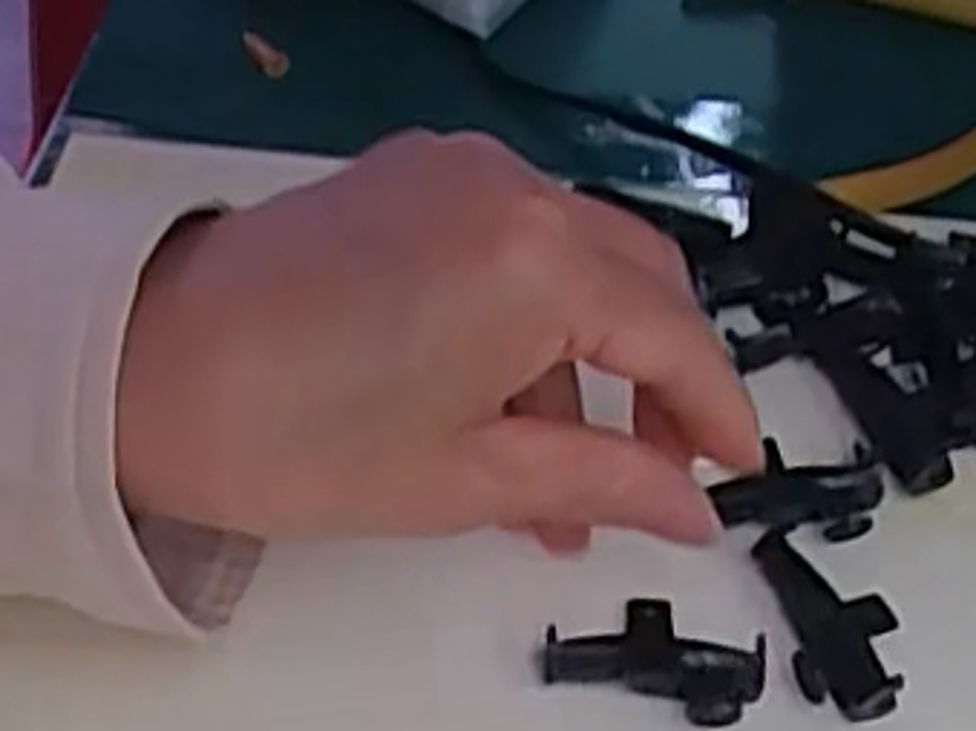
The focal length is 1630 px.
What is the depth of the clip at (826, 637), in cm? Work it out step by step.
Edges: (784, 530), (854, 722)
Real span ≈ 4.1 cm
Apparent span = sqrt((854 - 784)^2 + (722 - 530)^2) = 204 px
Distance = focal length * real span / apparent span = 1630 * 4.1 / 204 = 32.8 cm
